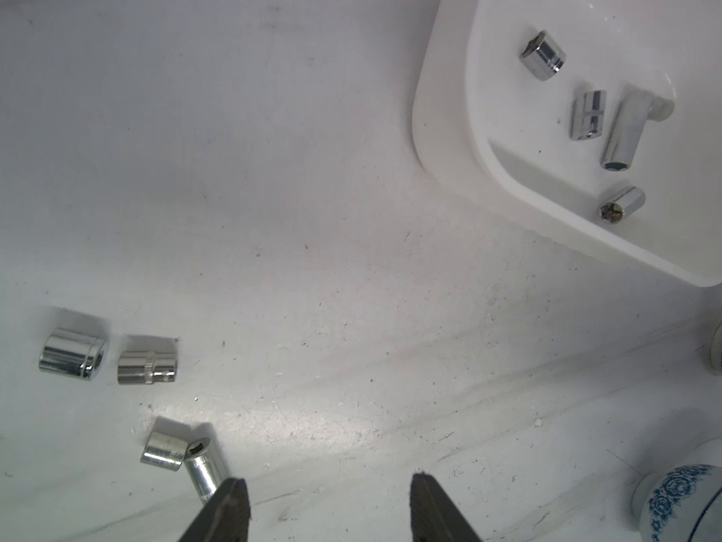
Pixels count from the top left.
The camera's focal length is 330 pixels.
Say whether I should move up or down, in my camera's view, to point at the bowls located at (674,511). Down
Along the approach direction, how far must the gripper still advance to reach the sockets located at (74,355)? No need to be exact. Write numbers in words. Sixty-five millimetres
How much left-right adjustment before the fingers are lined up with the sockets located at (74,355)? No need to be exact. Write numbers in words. Left by one hundred twelve millimetres
